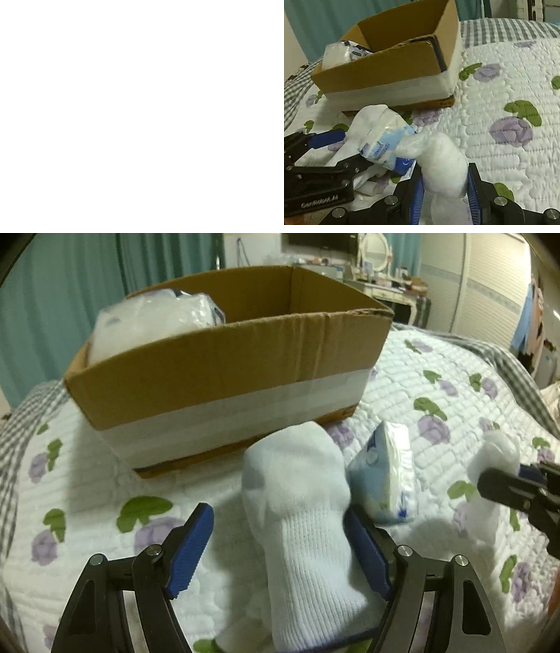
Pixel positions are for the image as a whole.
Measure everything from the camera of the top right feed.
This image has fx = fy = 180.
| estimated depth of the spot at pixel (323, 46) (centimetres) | 93.0 |
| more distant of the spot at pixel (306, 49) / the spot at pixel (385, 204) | spot at pixel (306, 49) |
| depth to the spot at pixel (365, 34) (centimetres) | 36.5 |
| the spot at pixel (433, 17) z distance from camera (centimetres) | 31.4 |
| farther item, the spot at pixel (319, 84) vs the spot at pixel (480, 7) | spot at pixel (480, 7) |
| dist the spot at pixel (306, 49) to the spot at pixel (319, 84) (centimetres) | 76.0 |
